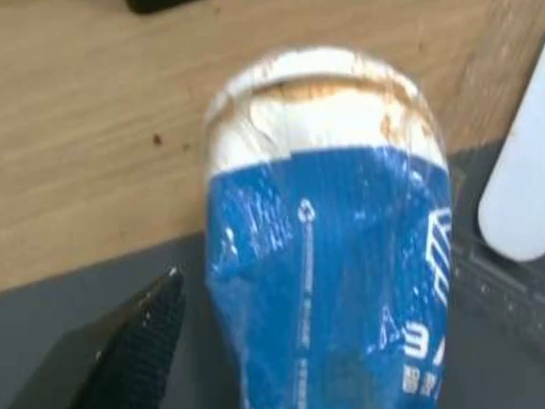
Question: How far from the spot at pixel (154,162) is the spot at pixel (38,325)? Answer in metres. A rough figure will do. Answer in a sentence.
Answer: The direct distance between the spot at pixel (38,325) and the spot at pixel (154,162) works out to 0.08 metres.

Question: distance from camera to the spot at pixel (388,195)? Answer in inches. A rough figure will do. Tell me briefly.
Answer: The spot at pixel (388,195) sits 5 inches from the camera.

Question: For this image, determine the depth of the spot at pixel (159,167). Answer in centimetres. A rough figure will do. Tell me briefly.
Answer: The spot at pixel (159,167) sits 27 centimetres from the camera.

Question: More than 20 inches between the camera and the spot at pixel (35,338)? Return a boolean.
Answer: false

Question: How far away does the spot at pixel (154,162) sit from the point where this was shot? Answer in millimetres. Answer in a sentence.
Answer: Relative to the camera, the spot at pixel (154,162) sits at a depth of 268 millimetres.

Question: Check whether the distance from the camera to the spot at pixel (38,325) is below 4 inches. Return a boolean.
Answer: false

